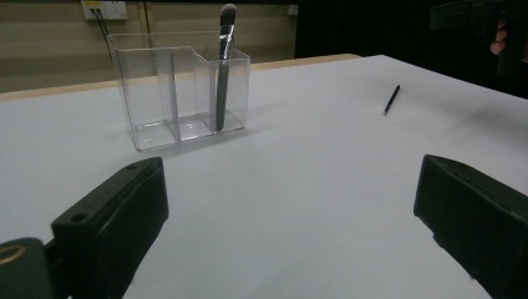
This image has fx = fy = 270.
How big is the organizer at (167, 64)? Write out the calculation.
Real size ≈ 12.7 cm
Edges: (121, 93), (249, 68)
Apparent size = √((249 - 121)² + (93 - 68)²) = 130 px
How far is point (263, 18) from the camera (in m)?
1.701
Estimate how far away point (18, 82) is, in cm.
113.0
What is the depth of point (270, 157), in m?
0.281
